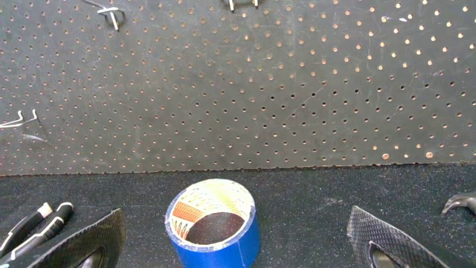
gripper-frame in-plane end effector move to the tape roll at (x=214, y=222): 29 millimetres left / 153 millimetres down
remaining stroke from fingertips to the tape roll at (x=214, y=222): 131 millimetres
